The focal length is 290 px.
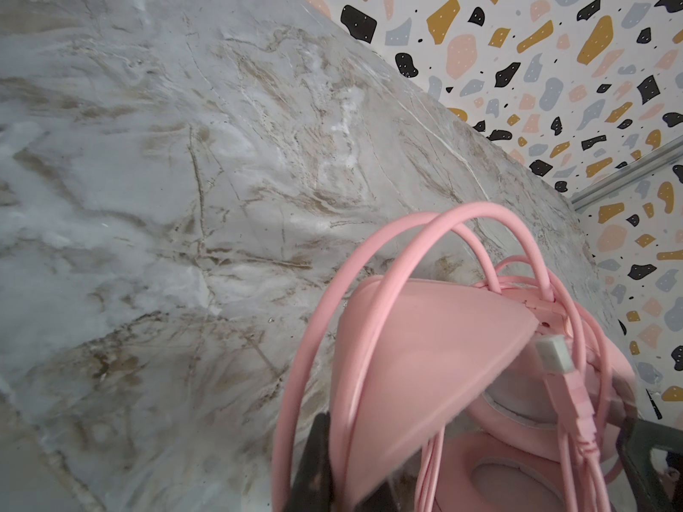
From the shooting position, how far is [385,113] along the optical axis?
398 mm

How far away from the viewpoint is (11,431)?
0.123 meters

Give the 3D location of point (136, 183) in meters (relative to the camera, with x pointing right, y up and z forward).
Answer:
(-0.134, 0.044, 0.193)

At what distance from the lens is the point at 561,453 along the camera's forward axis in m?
0.140

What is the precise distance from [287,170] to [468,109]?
0.461 m

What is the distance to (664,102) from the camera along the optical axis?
0.534m

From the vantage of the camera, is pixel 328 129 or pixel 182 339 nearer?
pixel 182 339

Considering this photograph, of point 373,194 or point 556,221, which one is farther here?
point 556,221

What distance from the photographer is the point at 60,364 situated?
140 mm

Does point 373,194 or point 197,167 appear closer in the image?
point 197,167

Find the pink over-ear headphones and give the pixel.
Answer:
[429, 354]

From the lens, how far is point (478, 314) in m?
0.090

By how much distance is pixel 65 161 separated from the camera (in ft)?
0.583

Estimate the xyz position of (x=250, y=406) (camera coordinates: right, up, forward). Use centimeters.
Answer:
(-5.5, -8.7, 17.3)

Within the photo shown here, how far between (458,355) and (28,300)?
198mm

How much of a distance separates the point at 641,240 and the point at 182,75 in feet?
2.865

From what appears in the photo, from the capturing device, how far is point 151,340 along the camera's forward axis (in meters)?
0.162

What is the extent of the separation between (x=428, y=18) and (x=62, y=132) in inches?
19.10
